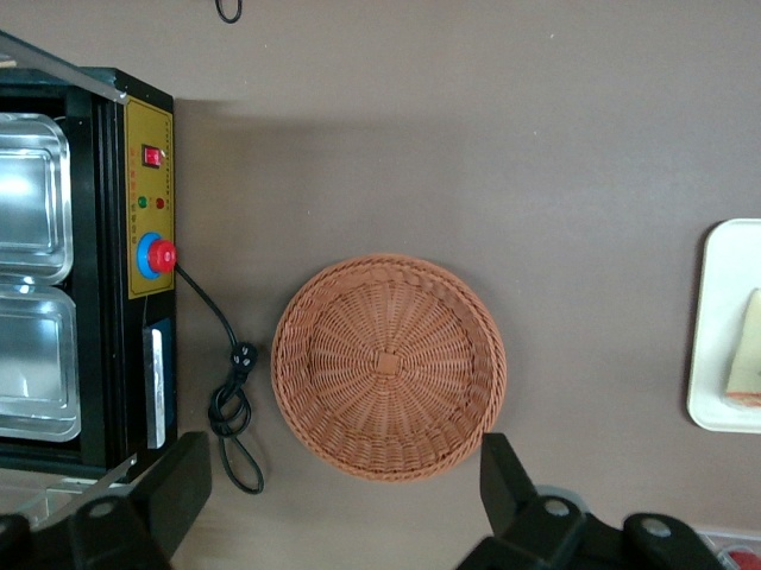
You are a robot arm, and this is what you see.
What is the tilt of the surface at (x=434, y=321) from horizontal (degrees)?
2°
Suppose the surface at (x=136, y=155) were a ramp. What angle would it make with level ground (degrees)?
89°
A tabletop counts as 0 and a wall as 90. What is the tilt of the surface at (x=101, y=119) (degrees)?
25°
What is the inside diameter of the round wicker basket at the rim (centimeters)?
27.4cm
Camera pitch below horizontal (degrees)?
80°
